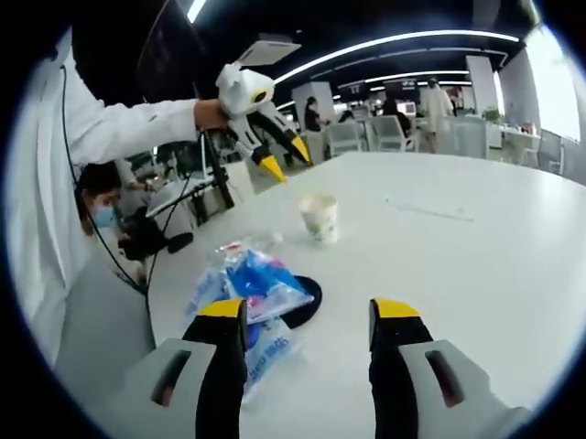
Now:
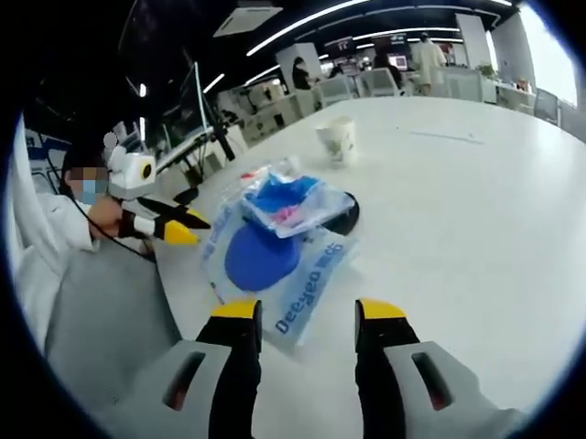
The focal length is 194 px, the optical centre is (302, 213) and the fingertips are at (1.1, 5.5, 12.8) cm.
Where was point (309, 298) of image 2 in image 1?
[255, 374]
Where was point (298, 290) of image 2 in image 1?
[251, 365]
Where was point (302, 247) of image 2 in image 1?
[261, 331]
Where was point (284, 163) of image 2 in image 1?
[267, 236]
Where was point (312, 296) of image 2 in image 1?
[257, 374]
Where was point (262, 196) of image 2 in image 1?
[240, 273]
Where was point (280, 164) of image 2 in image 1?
[263, 236]
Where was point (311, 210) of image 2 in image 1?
[271, 306]
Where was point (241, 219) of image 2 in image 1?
[220, 290]
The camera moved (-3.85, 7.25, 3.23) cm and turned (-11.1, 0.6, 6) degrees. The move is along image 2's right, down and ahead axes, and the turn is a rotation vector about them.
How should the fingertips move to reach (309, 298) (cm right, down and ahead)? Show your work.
Same point in image 1: (255, 374)
Lens distortion: too large to triangulate
Depth by eye ≈ 13.4 cm
Right of the camera ≈ 0.5 cm
Down from the camera ≈ 6.3 cm
Offset = (right, down, depth) - fingertips = (0.5, 6.3, 13.4) - (1.1, 5.5, 12.8) = (-0.6, 0.8, 0.6) cm
Between the fingers? maybe
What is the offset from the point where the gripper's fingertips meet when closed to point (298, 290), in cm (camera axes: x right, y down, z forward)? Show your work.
Same point in image 1: (251, 365)
Lens distortion: too large to triangulate
Depth by eye ≈ 14.8 cm
Right of the camera ≈ -0.3 cm
Down from the camera ≈ 6.2 cm
Offset = (right, down, depth) - fingertips = (-0.3, 6.2, 14.8) - (1.1, 5.5, 12.8) = (-1.4, 0.7, 2.0) cm
Between the fingers? no
